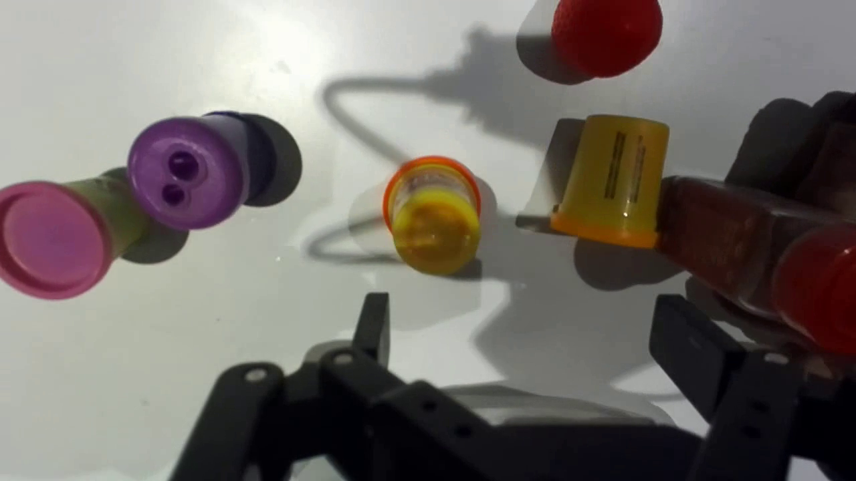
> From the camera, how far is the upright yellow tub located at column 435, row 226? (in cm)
20.2 cm.
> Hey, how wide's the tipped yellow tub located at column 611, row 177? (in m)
0.040 m.
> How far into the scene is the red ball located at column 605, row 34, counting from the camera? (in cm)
20.3 cm.
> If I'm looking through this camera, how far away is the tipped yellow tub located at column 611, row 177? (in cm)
21.9 cm.
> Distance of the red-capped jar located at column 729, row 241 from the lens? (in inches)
8.2 in.
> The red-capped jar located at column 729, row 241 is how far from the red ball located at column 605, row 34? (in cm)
10.2 cm.
